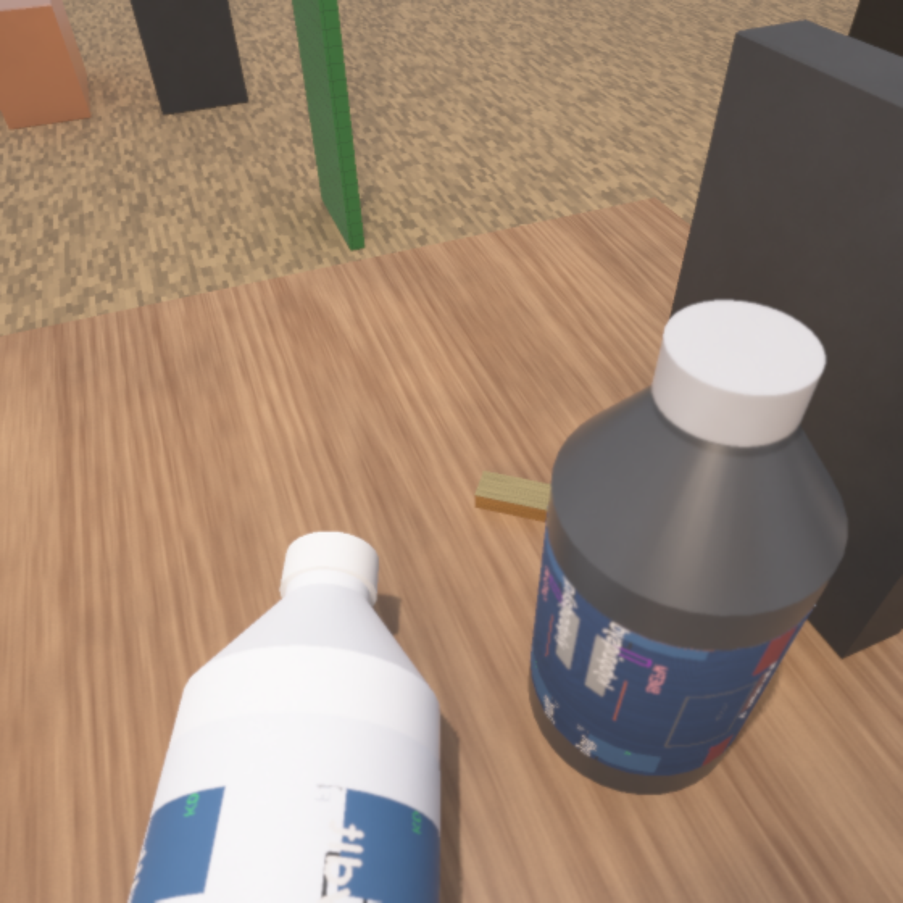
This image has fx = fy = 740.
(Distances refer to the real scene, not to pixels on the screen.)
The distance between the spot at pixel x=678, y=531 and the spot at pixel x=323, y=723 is 0.09 meters.
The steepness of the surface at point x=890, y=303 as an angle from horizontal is 90°.
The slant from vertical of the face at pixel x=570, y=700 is 0°.
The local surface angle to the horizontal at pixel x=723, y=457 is 54°.
